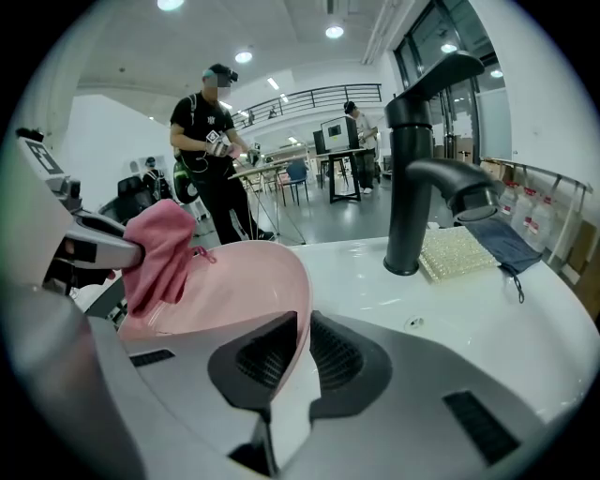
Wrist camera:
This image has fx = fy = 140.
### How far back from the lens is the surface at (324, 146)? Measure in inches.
73.5 in

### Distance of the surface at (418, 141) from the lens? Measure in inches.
3.2 in

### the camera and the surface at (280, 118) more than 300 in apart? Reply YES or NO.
NO

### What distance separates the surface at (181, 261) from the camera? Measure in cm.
14.8 cm

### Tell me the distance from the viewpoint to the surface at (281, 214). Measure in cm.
211.1 cm

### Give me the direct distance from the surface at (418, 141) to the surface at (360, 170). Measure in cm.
251.8 cm

